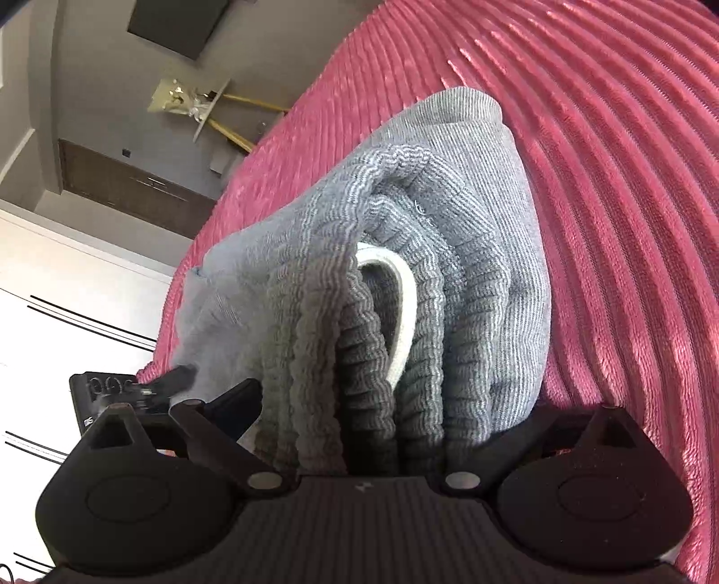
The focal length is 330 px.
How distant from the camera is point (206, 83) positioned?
64.41 inches

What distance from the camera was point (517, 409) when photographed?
7.9 cm

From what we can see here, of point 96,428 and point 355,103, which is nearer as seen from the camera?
point 96,428

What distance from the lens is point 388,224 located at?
93mm

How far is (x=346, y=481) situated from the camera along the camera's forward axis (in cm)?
5.7

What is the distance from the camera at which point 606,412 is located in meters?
0.07

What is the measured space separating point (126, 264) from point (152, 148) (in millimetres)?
1091

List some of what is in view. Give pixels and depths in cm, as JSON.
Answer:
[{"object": "grey pants", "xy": [432, 279], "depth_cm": 9.0}, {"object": "ribbed waistband", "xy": [360, 360], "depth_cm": 8.4}, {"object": "pink ribbed bedspread", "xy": [629, 180], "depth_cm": 8.4}]

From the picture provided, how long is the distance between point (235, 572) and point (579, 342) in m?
0.11

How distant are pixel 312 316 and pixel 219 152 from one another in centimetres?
250.8

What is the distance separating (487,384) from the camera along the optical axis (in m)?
0.08

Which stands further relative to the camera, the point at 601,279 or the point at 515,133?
the point at 515,133

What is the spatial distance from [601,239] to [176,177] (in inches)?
124.68

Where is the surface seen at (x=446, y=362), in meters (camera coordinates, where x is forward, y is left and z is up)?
(0.089, -0.023, -0.016)

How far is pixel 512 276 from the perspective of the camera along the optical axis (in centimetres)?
8.8

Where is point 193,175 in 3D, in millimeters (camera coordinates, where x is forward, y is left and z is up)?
(2479, 1451, 1110)

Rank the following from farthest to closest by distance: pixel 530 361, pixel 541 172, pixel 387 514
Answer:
pixel 541 172 → pixel 530 361 → pixel 387 514

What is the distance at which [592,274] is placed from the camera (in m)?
0.09
